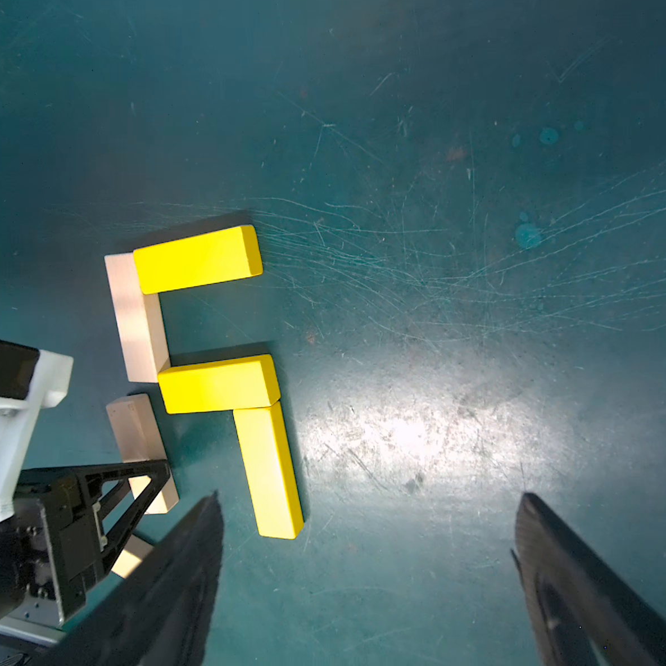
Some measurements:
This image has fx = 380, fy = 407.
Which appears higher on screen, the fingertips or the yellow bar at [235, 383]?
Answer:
In the photo, the yellow bar at [235, 383] appears higher than the fingertips.
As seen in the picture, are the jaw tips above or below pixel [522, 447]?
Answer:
The jaw tips appear below pixel [522, 447] in the picture.
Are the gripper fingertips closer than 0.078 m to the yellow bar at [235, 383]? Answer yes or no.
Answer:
no
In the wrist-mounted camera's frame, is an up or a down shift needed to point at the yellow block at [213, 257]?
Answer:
Move the hand up.
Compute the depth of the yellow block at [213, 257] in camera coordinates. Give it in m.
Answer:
0.238 m, roughly.
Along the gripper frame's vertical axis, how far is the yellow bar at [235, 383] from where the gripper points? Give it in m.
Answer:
You'd move 0.058 m down.
